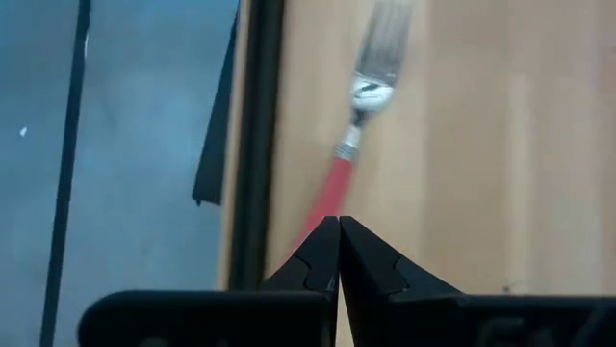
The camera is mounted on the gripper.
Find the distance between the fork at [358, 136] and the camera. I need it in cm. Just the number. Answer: 20.3
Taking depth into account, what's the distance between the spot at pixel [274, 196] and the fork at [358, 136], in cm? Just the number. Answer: 6.8
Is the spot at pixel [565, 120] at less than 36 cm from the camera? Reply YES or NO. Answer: YES
